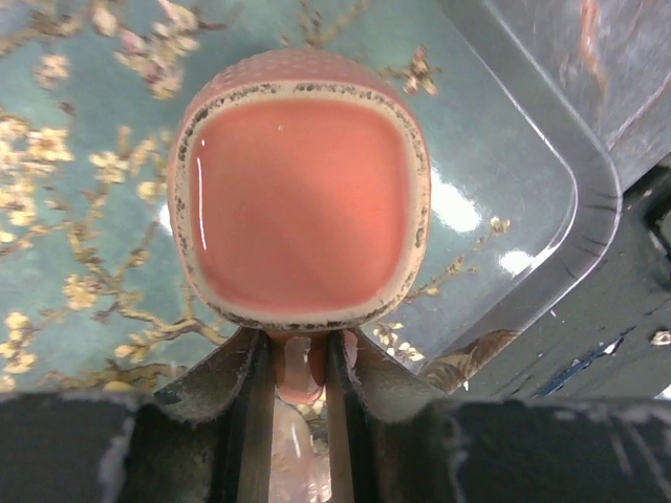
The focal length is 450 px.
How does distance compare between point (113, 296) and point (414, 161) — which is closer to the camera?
point (414, 161)

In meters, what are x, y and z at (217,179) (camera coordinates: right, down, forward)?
(-0.022, -0.014, 0.084)

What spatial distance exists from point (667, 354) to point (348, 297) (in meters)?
0.26

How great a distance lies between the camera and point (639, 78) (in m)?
0.22

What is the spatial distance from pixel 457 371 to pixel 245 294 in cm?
18.0

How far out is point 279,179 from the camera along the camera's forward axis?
8.6 cm

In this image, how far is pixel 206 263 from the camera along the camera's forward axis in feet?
0.29

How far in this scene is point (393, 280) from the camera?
0.307 ft

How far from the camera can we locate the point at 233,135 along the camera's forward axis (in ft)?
0.27

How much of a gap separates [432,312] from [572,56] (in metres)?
0.14

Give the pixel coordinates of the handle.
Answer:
[301, 375]

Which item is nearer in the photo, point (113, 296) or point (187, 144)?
point (187, 144)

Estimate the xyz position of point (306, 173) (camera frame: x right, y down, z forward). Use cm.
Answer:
(-0.6, -1.5, 8.6)

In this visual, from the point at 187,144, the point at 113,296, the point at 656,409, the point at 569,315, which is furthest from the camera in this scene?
the point at 569,315

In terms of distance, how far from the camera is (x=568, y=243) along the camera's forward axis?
235 mm

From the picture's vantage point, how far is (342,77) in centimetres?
8.6

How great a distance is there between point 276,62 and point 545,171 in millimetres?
173

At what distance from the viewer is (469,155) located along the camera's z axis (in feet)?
0.71
